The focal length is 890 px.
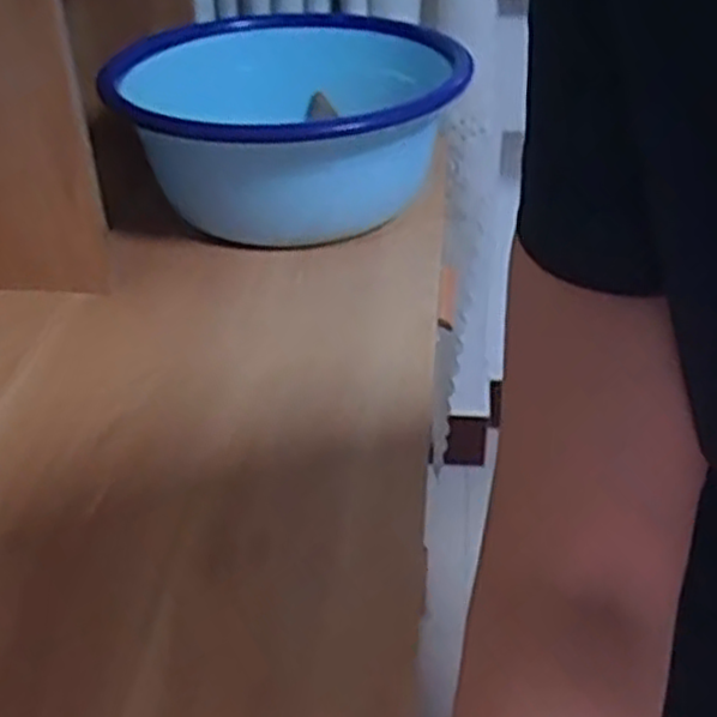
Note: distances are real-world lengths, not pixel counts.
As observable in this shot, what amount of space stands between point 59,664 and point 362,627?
17.9 centimetres

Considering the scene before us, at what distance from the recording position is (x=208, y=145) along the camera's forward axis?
0.798 meters

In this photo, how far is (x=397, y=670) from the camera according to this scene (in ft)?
1.681

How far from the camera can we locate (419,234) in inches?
36.43

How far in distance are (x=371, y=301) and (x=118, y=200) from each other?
365mm

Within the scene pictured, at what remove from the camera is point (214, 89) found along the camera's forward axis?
39.58 inches

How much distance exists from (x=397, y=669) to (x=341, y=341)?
13.53 inches

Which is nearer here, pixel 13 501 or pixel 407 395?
pixel 13 501

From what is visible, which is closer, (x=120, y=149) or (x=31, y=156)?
(x=31, y=156)

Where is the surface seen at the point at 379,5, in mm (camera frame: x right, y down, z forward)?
(26, -441, 1123)

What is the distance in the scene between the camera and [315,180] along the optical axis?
33.69 inches

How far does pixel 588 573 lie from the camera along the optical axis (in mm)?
305

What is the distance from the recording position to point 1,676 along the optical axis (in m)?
0.510

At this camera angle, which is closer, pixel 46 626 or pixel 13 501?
pixel 46 626

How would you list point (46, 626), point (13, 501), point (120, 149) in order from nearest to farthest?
point (46, 626)
point (13, 501)
point (120, 149)

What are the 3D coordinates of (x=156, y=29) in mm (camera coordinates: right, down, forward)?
(-225, -366, 998)

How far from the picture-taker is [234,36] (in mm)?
1048

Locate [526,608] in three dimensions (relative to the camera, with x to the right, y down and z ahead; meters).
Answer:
(0.059, 0.088, 0.312)

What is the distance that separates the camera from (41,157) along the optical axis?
88.5cm

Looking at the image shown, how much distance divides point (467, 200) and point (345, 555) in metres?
0.817

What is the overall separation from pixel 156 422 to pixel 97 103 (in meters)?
0.393

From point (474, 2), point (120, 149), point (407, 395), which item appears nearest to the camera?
point (407, 395)

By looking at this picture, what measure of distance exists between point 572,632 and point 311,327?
52.9cm
